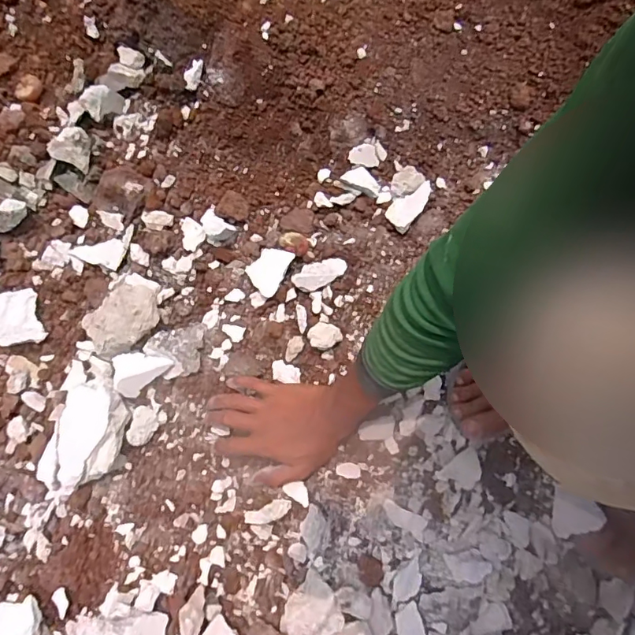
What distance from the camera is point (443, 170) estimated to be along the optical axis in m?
0.701

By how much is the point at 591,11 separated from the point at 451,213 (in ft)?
1.074

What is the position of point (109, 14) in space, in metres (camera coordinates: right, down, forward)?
(-0.339, -0.496, 0.773)

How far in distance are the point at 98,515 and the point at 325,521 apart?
0.295 metres

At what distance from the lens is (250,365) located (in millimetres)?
669

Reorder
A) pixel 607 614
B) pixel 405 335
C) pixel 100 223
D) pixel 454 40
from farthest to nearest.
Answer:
pixel 100 223 > pixel 454 40 > pixel 607 614 > pixel 405 335

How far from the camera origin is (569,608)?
60.0 centimetres

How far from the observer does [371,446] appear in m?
0.648

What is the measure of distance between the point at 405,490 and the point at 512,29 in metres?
0.646

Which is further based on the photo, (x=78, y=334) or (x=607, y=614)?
(x=78, y=334)

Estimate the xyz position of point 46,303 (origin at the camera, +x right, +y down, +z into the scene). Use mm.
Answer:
(-403, -23, 743)

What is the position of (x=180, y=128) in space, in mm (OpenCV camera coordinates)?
(-207, -289, 732)

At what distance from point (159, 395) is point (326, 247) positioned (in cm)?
31.1

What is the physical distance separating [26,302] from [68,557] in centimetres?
34.8

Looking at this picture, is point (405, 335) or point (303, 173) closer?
point (405, 335)

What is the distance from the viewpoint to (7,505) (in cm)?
69.3

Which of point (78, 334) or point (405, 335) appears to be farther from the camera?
point (78, 334)

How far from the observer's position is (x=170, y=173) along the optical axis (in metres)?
0.729

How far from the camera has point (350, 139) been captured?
2.280 ft

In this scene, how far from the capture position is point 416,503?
63.4 cm

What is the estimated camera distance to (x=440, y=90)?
2.215ft

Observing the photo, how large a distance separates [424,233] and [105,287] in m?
0.463

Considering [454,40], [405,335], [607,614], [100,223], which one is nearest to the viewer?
[405,335]
